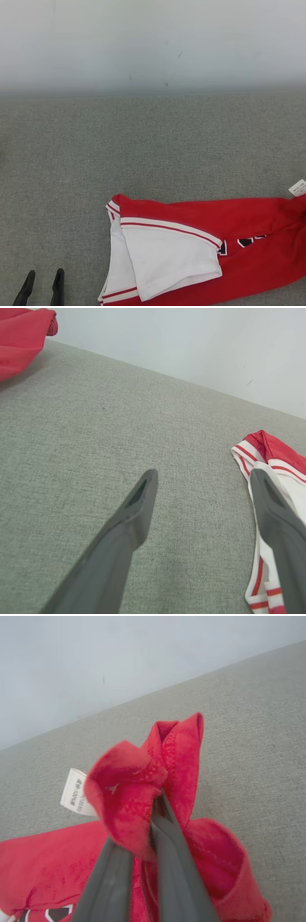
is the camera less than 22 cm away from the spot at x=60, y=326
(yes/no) No
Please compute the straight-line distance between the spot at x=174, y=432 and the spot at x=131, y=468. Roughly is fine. 7 cm
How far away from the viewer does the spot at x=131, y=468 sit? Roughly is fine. 19 cm
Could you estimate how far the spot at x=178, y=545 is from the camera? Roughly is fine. 15 cm
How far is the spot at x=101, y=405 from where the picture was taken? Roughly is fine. 25 cm
